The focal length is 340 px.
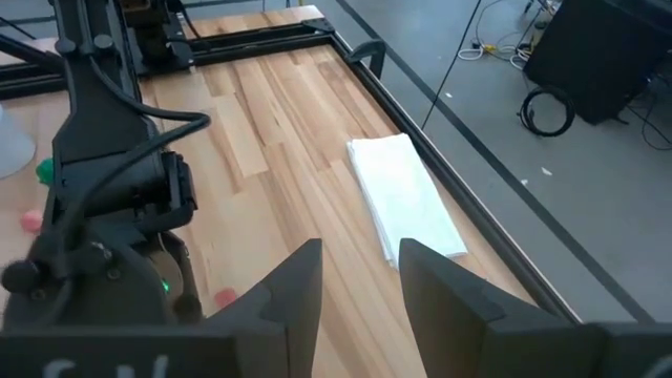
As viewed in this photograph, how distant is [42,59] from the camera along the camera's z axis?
0.562 metres

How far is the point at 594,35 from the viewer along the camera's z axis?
1.904 meters

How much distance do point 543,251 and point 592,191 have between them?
540 mm

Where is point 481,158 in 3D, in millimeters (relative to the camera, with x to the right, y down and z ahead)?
(786, -174, 1793)

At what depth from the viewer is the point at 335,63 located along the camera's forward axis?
738 millimetres

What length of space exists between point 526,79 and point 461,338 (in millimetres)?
2704

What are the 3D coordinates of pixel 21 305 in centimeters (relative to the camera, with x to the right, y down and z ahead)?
(-13.6, 5.0, 14.7)

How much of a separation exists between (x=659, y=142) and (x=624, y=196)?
63.4 centimetres

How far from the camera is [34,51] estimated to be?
55.2 centimetres

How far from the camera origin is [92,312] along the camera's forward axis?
0.148 meters

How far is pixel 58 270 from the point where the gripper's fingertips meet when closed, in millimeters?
141

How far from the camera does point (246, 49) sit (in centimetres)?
71.1

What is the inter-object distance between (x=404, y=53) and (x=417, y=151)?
2005mm

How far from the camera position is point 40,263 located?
15.1 cm

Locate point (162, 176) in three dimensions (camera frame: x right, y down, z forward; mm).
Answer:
(-110, -9, 218)

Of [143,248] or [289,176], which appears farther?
[289,176]

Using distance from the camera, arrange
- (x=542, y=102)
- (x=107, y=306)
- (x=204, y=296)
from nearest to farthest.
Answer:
(x=107, y=306), (x=204, y=296), (x=542, y=102)

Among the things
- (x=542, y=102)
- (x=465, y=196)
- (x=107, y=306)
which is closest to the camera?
(x=107, y=306)

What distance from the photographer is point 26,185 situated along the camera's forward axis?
480mm

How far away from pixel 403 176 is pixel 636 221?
5.694ft

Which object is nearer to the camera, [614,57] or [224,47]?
[224,47]

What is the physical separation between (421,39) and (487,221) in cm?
233.1

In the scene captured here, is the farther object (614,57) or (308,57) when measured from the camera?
(614,57)

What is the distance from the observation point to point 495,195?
1.638 meters

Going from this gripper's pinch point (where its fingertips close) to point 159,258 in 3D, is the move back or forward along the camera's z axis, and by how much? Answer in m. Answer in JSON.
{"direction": "forward", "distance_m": 0.085}

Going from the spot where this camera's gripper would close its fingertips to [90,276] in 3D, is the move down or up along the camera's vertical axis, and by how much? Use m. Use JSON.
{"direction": "down", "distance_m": 0.020}

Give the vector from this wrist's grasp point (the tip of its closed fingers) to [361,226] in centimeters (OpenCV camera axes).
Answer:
(3.1, 3.3, 38.7)
